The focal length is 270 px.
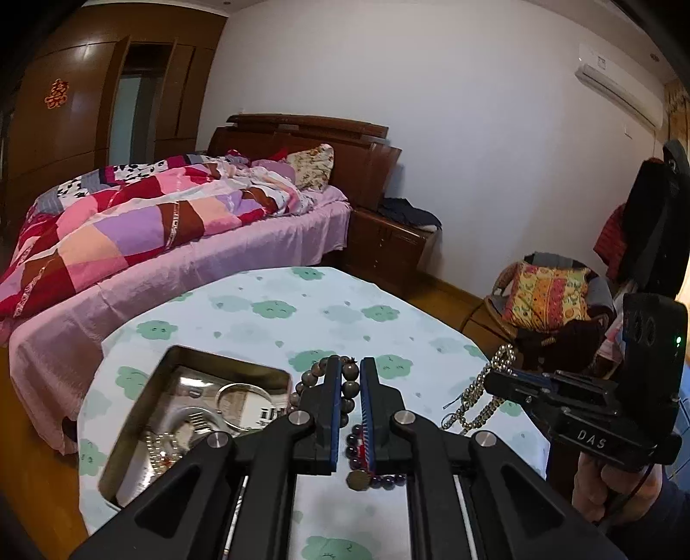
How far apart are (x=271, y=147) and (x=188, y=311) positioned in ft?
6.760

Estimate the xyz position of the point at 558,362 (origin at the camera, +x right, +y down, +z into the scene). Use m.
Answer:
(0.804, 0.253, 0.756)

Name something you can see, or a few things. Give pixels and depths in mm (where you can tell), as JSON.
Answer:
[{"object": "bright cushion", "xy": [548, 297], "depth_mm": 914}, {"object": "bed", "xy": [151, 224], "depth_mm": 694}, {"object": "brown wooden bead bracelet", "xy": [313, 379]}, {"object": "silver bangle", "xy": [235, 394]}, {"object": "round charm", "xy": [358, 478], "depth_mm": 214}, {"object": "round table", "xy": [302, 310], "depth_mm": 428}]

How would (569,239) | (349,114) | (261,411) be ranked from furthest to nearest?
1. (349,114)
2. (569,239)
3. (261,411)

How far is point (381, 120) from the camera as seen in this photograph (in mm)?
1675

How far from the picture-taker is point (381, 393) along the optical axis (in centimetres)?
9.3

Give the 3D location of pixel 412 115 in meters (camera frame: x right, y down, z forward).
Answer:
(0.466, -1.320, 1.564)

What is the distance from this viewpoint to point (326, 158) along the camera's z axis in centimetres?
168.1

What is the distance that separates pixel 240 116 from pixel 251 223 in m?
1.890

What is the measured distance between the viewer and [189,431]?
21.2cm

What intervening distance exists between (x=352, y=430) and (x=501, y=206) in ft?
6.042

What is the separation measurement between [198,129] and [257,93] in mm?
1158

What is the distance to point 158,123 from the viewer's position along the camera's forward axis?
6.400ft

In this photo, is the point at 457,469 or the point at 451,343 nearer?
the point at 457,469

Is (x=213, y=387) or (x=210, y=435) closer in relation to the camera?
(x=210, y=435)

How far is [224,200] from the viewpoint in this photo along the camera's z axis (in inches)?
40.87

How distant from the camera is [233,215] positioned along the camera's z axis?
1040 millimetres

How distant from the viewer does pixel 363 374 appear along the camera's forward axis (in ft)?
0.352
